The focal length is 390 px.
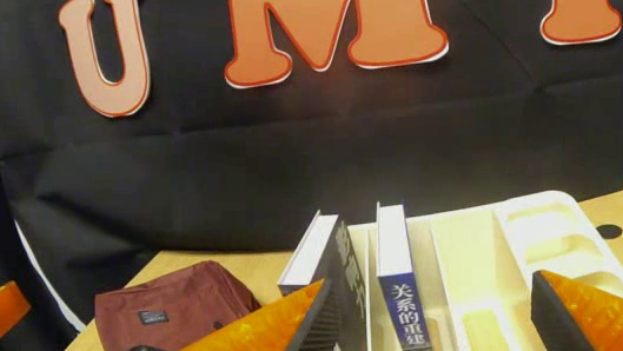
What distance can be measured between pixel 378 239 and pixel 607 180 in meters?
0.610

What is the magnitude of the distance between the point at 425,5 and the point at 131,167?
66.8 centimetres

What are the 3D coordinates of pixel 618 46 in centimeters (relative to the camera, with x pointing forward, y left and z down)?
(46.5, -51.6, -24.0)

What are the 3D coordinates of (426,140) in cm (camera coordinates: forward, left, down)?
(61.7, -19.1, -6.4)

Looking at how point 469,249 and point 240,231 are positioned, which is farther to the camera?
point 240,231

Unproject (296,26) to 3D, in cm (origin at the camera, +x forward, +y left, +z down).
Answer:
(54.4, 3.2, -25.1)

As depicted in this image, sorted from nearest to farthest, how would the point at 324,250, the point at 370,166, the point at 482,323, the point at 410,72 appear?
the point at 324,250
the point at 482,323
the point at 410,72
the point at 370,166

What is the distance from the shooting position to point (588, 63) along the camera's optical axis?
0.493 metres

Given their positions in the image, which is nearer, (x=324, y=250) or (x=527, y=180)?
(x=324, y=250)

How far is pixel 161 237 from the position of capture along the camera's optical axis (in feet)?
2.790

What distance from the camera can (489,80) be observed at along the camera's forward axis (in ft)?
1.776

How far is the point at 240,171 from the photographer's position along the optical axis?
0.712 m

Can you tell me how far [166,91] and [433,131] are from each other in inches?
18.86

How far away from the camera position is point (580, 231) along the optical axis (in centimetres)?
35.7

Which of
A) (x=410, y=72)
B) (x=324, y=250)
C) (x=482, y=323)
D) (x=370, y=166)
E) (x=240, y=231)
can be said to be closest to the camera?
(x=324, y=250)

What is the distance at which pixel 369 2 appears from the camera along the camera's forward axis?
19.90 inches

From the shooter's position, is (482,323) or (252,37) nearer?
(482,323)

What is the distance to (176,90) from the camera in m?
0.646

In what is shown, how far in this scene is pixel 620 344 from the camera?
0.071 meters

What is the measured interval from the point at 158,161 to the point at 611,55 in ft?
2.893

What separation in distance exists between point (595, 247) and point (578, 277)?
0.162 feet

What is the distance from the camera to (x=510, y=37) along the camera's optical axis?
0.497 m

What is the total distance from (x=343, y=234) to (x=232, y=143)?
33.4 cm
